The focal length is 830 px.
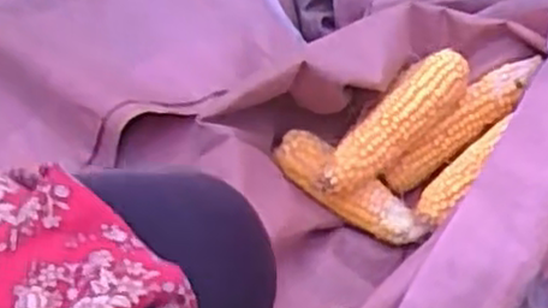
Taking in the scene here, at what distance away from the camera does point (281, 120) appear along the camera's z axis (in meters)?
0.827

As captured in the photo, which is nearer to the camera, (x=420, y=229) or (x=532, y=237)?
(x=532, y=237)

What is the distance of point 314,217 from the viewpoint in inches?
29.14

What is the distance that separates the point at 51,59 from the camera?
0.809m

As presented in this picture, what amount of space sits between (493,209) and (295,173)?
202mm

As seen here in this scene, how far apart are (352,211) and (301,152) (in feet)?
0.247

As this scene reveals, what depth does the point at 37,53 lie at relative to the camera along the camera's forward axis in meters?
0.817

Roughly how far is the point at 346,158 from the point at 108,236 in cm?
40.8

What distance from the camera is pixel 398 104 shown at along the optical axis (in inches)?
29.48

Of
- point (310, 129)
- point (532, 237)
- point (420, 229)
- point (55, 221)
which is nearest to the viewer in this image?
point (55, 221)

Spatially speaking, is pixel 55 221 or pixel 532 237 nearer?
pixel 55 221

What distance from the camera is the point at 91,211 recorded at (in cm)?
35.3

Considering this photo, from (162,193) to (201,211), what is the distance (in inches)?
0.81

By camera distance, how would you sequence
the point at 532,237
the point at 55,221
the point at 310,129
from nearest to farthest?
the point at 55,221 → the point at 532,237 → the point at 310,129

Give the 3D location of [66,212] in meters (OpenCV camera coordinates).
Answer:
(-0.081, 0.023, 0.347)

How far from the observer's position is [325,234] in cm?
74.6

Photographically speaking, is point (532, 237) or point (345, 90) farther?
point (345, 90)

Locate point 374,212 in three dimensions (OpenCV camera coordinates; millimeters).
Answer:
(92, 53, 754)

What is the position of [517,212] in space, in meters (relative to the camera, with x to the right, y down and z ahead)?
(0.198, 0.048, 0.657)

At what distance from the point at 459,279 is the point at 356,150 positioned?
155mm

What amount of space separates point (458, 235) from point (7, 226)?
40.7 cm

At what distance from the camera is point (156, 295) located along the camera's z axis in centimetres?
32.3

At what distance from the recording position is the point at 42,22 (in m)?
0.883
